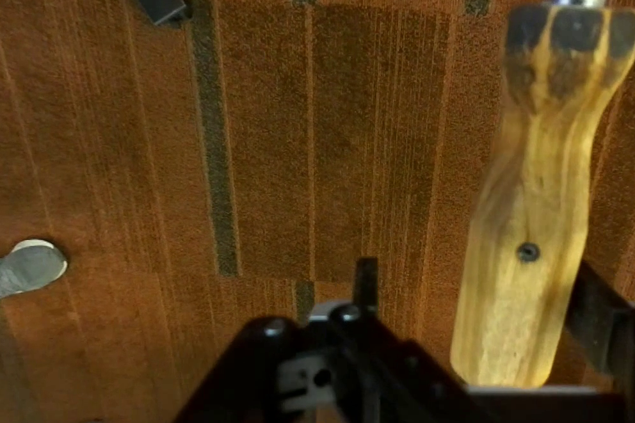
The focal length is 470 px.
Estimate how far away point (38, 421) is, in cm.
139.4
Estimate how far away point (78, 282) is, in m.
1.16
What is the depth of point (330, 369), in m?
0.12
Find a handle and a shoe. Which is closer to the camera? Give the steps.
Handle: pixel (521, 256), depth ≈ 13.6 cm
Shoe: pixel (29, 269), depth ≈ 109.5 cm
Depths: 13.6 < 109.5
Closer: handle
